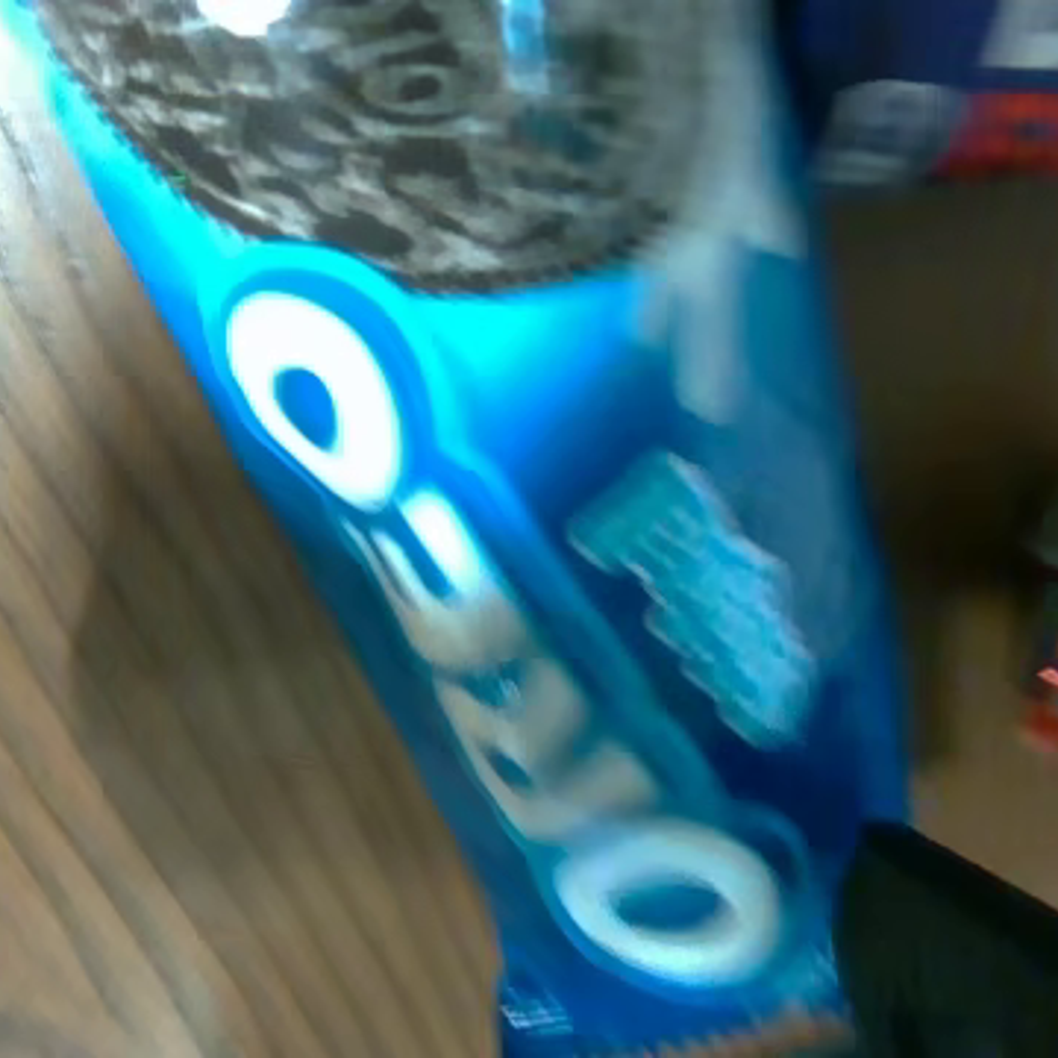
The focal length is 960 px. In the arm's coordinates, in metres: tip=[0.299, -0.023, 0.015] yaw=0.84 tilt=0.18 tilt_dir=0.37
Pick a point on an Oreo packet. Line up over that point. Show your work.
Oreo packet: pixel (956, 89)
Going straight down, the gripper lands at: (350, 684)
Offset right in the image ≈ 0.043 m
Offset up in the image ≈ 0.070 m
Image right, in the arm's axes = (cos(yaw), sin(yaw)) = (cos(0.84), sin(0.84)) = (0.667, 0.745)
Image up, in the arm's axes = (-sin(yaw), cos(yaw)) = (-0.745, 0.667)
Move = offset right × image right + offset up × image up = 0.043 × (0.667, 0.745) + 0.070 × (-0.745, 0.667) = (-0.023, 0.079) m
Target = tip + move = (0.299, -0.023) + (-0.023, 0.079) = (0.276, 0.056) m
Length of the move = √((-0.023)² + 0.079²) = 0.082 m
Lined up before moving (within 0.02 m)? 0.082 ≥ 0.02, so no
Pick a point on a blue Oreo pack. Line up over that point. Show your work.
Blue Oreo pack: pixel (459, 221)
Going straight down, the gripper lands at: (350, 684)
Offset right in the image ≈ 0.001 m
Offset up in the image ≈ 0.066 m
Image right, in the arm's axes = (cos(yaw), sin(yaw)) = (cos(0.84), sin(0.84)) = (0.667, 0.745)
Image up, in the arm's axes = (-sin(yaw), cos(yaw)) = (-0.745, 0.667)
Move = offset right × image right + offset up × image up = 0.001 × (0.667, 0.745) + 0.066 × (-0.745, 0.667) = (-0.049, 0.045) m
Target = tip + move = (0.299, -0.023) + (-0.049, 0.045) = (0.250, 0.022) m
Length of the move = √((-0.049)² + 0.045²) = 0.067 m
Lined up before moving (within 0.02 m)? 0.067 ≥ 0.02, so no
